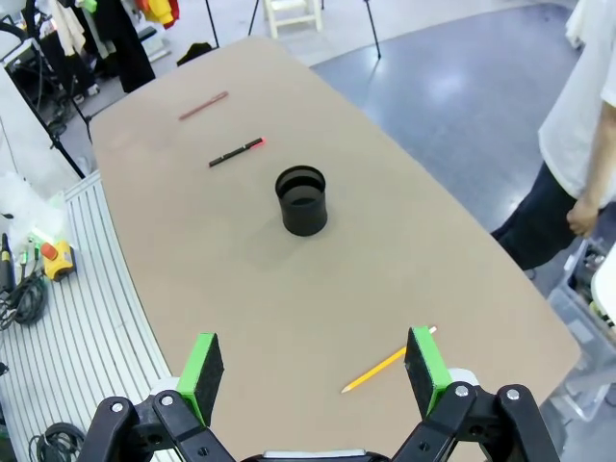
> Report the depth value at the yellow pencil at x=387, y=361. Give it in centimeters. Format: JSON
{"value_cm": 50.5}
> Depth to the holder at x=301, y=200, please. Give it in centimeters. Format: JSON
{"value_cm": 59.1}
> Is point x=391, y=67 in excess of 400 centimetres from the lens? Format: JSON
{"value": false}
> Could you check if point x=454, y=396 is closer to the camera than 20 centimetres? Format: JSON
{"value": true}
